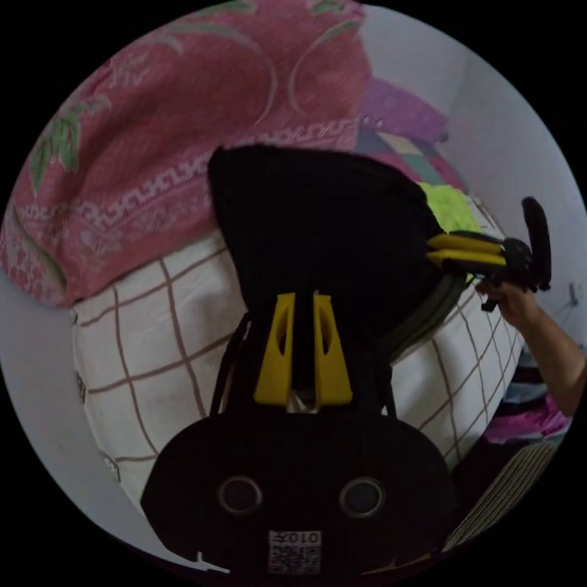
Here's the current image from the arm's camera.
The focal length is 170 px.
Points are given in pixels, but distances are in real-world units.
how far apart pixel [210, 345] and pixel [447, 356]
=> 65.0 centimeters
Are the camera and pixel [447, 356] more than 70 centimeters apart? True or false?
=> false
How far from the camera would you say pixel [185, 424] is?
=> 27.7 centimeters
Find the distance between pixel [159, 299] and the camera.
=> 35.4 centimeters
